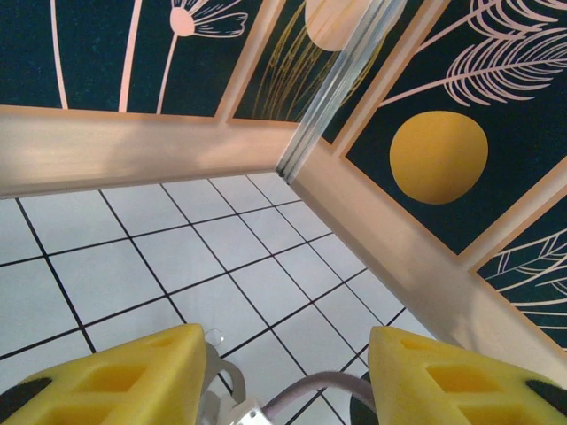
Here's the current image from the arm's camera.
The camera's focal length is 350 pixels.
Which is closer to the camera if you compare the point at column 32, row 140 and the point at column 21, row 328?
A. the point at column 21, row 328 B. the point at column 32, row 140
A
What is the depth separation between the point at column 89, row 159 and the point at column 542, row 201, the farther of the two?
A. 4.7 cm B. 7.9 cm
B
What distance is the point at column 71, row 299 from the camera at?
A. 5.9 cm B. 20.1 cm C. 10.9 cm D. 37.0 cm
D
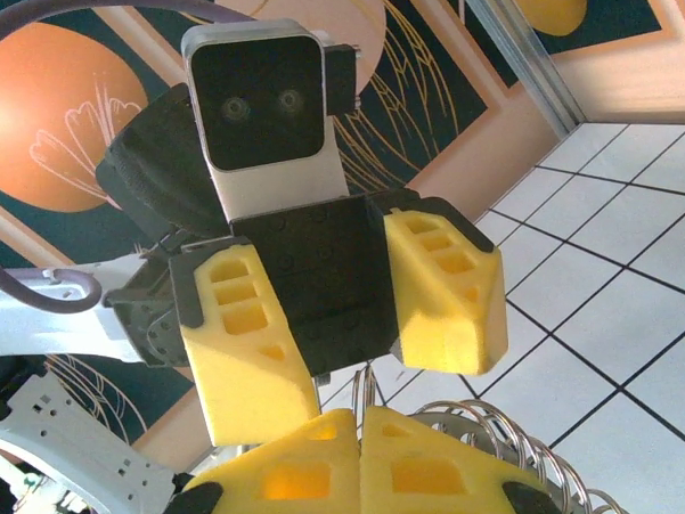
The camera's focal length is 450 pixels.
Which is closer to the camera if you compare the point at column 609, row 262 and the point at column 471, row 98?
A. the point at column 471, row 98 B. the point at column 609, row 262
B
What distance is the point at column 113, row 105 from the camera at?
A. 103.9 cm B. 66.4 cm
B
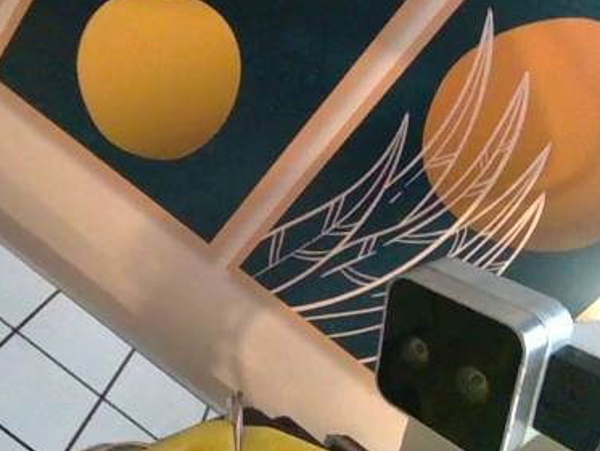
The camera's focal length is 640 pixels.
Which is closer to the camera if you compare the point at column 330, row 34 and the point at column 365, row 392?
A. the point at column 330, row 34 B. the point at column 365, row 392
A
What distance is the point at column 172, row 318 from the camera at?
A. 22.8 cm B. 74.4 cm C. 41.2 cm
B
